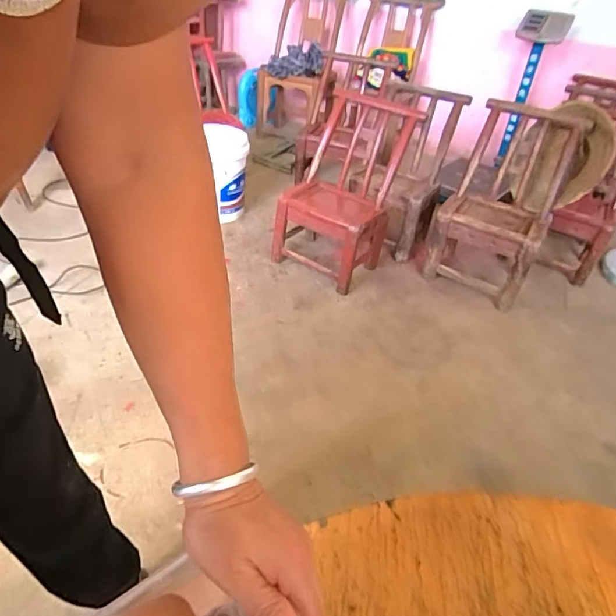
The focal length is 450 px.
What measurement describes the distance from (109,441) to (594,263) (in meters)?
1.944

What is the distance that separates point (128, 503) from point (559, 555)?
0.952 meters

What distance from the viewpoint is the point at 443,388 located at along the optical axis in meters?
1.444

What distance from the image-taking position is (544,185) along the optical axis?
1618 mm

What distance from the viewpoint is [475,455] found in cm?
122.7

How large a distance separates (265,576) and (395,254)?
1.740 meters

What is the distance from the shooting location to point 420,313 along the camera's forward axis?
172.4 cm

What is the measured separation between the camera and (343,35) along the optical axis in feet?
8.313

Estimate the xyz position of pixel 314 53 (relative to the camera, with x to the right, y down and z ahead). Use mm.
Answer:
(38, -1456, 2571)

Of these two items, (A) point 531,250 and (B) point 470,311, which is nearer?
(A) point 531,250

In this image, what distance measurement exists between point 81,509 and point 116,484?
0.485 metres

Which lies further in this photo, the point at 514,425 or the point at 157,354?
the point at 514,425

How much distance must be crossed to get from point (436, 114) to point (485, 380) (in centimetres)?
112.2

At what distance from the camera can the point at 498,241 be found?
158.6cm

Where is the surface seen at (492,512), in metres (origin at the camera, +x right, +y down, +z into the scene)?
(0.191, 0.211, 0.465)

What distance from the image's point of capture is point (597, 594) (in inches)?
16.12

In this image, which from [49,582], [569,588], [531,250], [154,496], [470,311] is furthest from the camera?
[470,311]

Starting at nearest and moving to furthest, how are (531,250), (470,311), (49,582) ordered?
(49,582)
(531,250)
(470,311)

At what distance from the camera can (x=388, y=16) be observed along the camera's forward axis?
8.031ft

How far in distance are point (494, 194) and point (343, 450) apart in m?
1.242

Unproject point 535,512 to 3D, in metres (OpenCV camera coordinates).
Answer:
(0.237, 0.214, 0.468)

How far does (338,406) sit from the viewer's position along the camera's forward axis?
1362mm

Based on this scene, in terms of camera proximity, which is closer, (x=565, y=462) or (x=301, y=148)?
(x=565, y=462)
